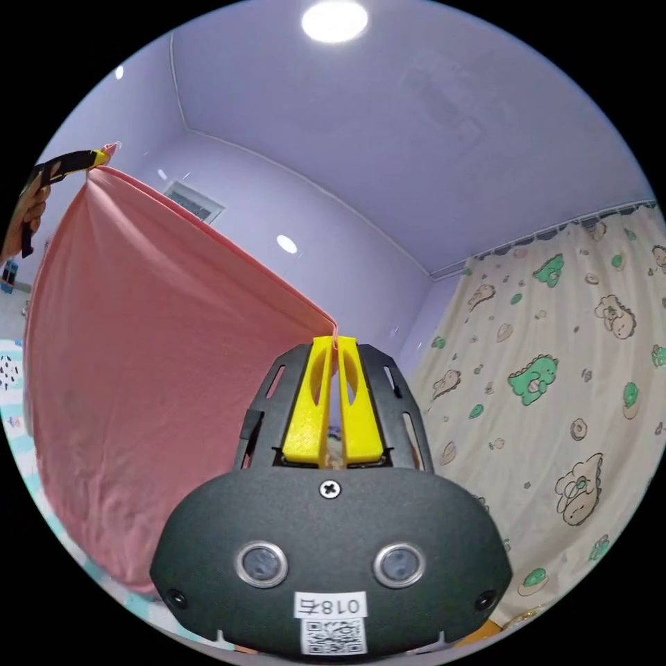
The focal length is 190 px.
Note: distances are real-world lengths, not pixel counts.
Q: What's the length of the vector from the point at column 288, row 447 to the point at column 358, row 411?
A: The real-world distance between the point at column 288, row 447 and the point at column 358, row 411 is approximately 2.9 centimeters.
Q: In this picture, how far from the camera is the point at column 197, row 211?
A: The point at column 197, row 211 lies at roughly 127.8 centimeters from the camera.
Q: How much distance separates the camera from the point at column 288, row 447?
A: The point at column 288, row 447 appears at a camera distance of 6.0 centimeters.
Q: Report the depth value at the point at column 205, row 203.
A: The point at column 205, row 203 sits 129.3 centimeters from the camera.
